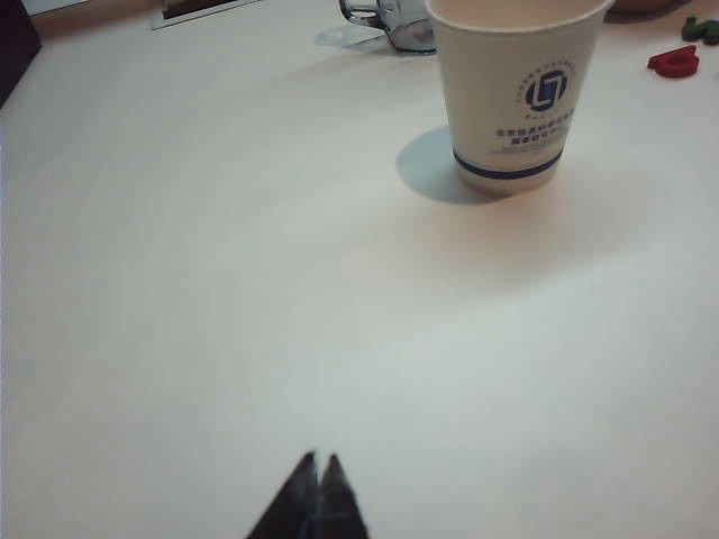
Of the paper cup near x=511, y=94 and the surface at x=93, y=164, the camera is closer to the paper cup near x=511, y=94.
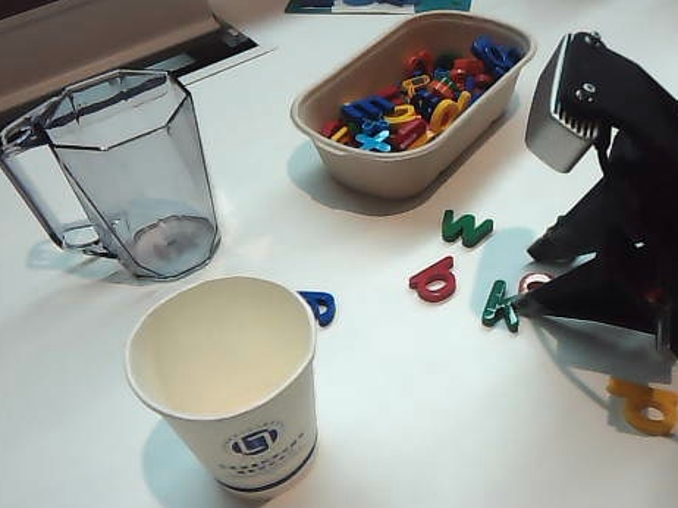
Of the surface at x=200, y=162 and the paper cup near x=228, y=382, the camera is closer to the paper cup near x=228, y=382.
